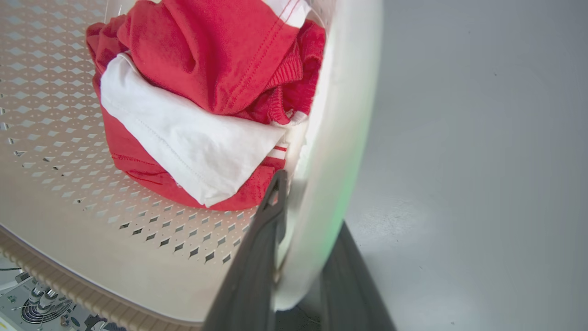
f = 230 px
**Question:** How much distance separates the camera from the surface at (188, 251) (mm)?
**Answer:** 163 mm

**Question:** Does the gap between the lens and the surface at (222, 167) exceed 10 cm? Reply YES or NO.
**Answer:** YES

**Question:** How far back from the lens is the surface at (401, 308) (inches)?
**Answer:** 15.1 in

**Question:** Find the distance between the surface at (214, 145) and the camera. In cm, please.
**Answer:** 17.5 cm

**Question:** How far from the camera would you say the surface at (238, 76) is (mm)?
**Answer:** 168 mm

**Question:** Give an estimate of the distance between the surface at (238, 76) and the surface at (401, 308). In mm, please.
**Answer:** 451 mm

